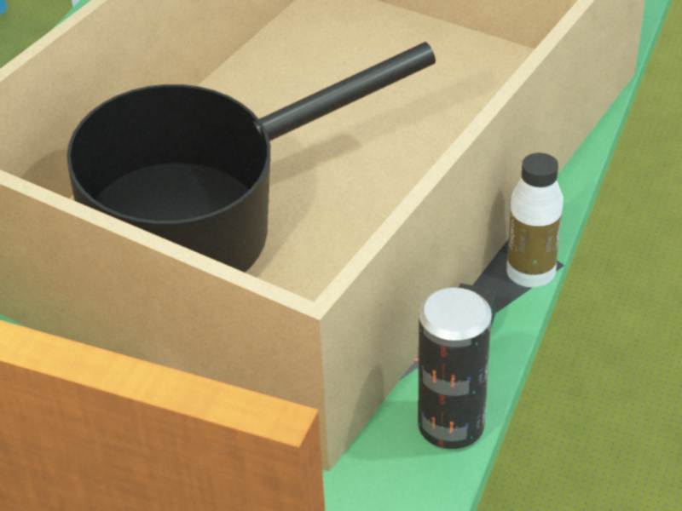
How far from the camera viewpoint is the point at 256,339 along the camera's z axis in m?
0.993

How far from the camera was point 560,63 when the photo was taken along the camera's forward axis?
1193mm

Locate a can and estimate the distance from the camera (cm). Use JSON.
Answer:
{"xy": [453, 367], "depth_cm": 99.2}

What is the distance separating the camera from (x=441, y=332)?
0.974 meters

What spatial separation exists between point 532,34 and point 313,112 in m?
0.368

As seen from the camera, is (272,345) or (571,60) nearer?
(272,345)

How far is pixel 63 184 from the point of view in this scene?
1.280 m

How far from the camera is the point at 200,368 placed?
106.1cm

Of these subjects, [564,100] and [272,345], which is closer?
[272,345]

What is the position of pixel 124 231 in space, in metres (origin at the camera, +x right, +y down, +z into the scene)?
(-0.161, -0.018, 1.009)

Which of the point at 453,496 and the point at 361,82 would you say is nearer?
the point at 453,496

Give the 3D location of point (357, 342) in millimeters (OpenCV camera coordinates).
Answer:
(12, 65, 1010)

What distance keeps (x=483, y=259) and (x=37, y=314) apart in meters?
0.390

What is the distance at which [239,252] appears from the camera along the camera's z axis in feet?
3.760

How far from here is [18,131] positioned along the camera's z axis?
119.7 centimetres

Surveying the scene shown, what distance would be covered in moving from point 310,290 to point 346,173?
0.536ft

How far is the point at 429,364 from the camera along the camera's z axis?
3.288 feet

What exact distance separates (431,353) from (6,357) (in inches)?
18.64
